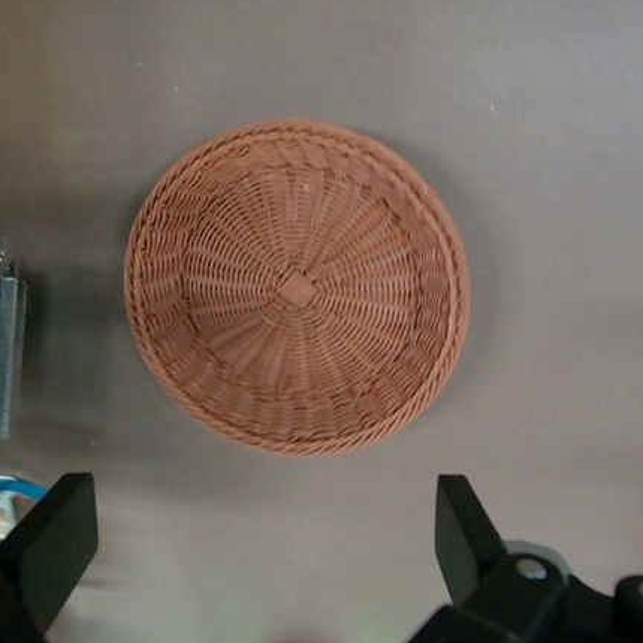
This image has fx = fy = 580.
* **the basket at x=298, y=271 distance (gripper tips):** 36.2 cm.
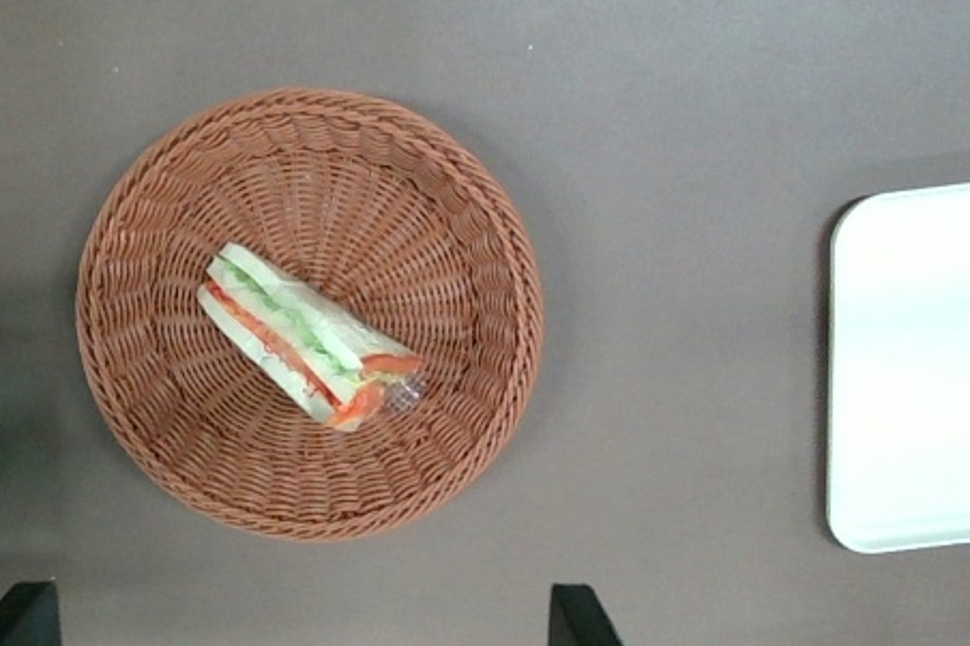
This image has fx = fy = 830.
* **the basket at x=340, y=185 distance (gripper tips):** 40.4 cm.
